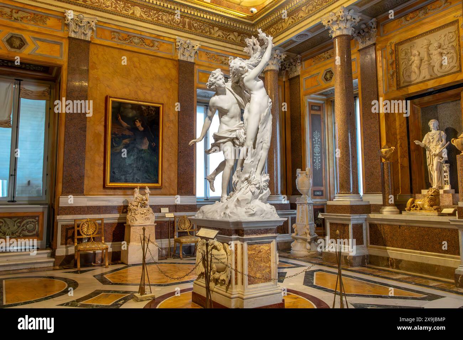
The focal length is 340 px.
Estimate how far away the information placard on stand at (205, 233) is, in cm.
396.9
